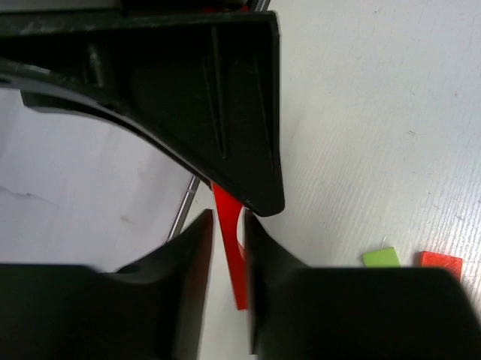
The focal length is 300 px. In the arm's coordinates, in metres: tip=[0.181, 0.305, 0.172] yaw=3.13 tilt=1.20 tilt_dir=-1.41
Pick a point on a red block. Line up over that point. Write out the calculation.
Red block: pixel (430, 259)
Spot straight below the gripper: (228, 217)
Error right in the picture ≈ 0.103 m
Error up in the picture ≈ -0.019 m
Picture right, in the arm's axes = (cos(yaw), sin(yaw)) = (cos(3.13), sin(3.13)) = (-1.000, 0.012)
Picture up, in the arm's axes = (-sin(yaw), cos(yaw)) = (-0.012, -1.000)
Move = error right · picture right + error up · picture up = 0.103 · (-1.000, 0.012) + (-0.019) · (-0.012, -1.000) = (-0.103, 0.020) m
New position = tip + move = (0.181, 0.305) + (-0.103, 0.020) = (0.078, 0.325) m
Length of the move = √((-0.103)² + 0.020²) = 0.105 m
Lined up already (within 0.02 m)? 0.105 ≥ 0.02, so no
